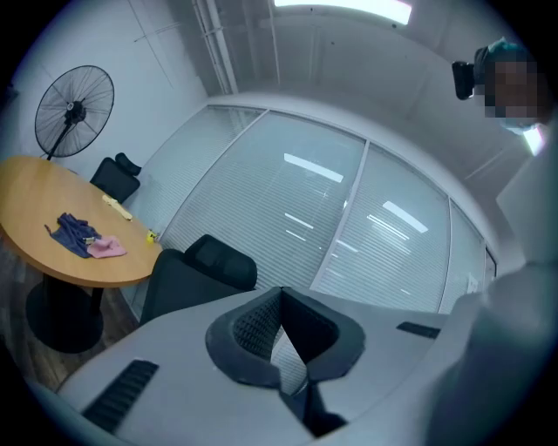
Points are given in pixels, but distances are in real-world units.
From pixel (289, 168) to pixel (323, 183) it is 11.0 in.
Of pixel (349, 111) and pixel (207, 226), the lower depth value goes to pixel (207, 226).
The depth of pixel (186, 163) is 39.8 in.
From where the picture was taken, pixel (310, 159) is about 37.7 in away.
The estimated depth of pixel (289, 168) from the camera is 36.9 in.
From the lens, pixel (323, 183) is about 34.9 in away.
